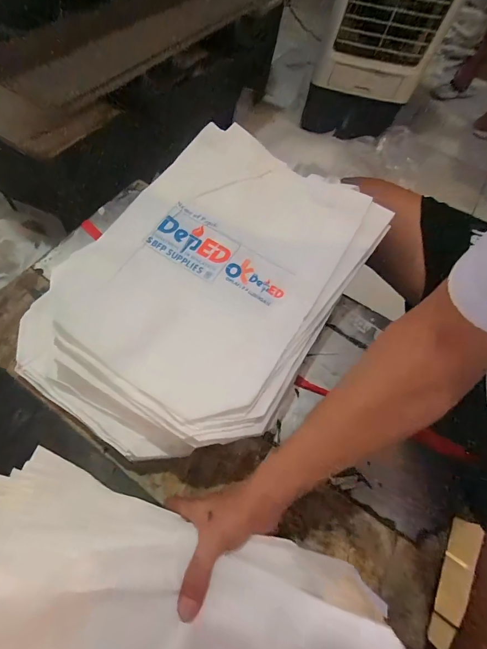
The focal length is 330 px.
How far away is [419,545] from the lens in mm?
495

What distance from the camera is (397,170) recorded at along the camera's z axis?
135.0cm

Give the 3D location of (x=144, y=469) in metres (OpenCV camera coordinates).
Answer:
(-0.146, 0.202, 0.488)

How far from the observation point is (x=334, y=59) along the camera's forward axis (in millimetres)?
1218

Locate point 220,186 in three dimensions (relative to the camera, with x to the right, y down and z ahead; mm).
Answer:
(-41, -241, 540)

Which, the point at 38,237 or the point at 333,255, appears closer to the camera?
the point at 333,255

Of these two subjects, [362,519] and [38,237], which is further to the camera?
[38,237]

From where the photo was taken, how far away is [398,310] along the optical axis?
2.161ft

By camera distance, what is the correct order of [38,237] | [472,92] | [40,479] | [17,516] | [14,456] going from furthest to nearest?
[472,92] > [38,237] > [14,456] > [40,479] > [17,516]

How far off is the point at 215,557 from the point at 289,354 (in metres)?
0.228

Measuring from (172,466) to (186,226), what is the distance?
361 mm

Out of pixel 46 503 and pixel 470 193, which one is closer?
pixel 46 503

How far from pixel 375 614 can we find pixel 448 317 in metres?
0.304

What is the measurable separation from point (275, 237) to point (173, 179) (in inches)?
7.64

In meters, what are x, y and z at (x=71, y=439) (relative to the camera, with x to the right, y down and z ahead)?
(-0.261, 0.168, 0.491)

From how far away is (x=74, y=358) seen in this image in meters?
0.425

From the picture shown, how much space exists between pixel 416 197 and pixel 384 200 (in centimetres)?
4.9

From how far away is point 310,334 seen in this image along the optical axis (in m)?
0.473

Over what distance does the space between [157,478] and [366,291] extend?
48.7 centimetres

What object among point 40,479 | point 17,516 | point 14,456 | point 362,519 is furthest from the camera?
point 362,519

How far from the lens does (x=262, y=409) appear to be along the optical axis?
41.5cm

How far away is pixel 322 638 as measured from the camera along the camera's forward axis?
307mm

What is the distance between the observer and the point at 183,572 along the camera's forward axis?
33.4 cm
